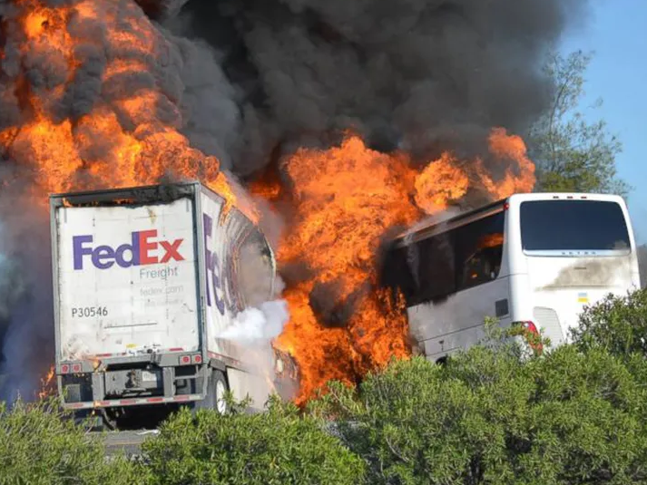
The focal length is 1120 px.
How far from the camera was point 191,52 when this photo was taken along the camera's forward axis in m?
24.0

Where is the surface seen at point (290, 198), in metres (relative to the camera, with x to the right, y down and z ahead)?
(-0.75, -1.02, 25.83)

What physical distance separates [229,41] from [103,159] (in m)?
6.67

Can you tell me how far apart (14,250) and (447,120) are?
34.1ft

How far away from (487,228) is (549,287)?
5.11ft

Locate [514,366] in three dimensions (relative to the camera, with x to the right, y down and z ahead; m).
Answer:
(1.82, 1.19, 10.76)

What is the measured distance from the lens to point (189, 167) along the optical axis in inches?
830

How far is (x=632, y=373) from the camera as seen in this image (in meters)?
10.7

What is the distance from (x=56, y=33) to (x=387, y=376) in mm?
13870

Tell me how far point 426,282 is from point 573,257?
3.43 meters

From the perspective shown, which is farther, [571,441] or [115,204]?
[115,204]

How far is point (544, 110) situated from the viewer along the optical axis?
105 ft

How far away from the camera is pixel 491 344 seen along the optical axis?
12.1 meters

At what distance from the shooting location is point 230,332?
59.6 ft

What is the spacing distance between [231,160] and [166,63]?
380 cm

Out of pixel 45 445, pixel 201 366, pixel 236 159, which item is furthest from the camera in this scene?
pixel 236 159

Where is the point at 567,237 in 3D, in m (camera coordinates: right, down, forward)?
(3.77, -0.08, 17.41)

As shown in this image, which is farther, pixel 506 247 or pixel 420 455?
pixel 506 247

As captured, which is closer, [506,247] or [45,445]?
[45,445]

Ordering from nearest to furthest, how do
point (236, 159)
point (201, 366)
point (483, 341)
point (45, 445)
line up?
point (45, 445) → point (483, 341) → point (201, 366) → point (236, 159)

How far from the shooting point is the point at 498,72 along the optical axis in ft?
90.1

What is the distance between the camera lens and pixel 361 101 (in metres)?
27.0

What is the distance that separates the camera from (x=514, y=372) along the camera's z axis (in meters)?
10.6
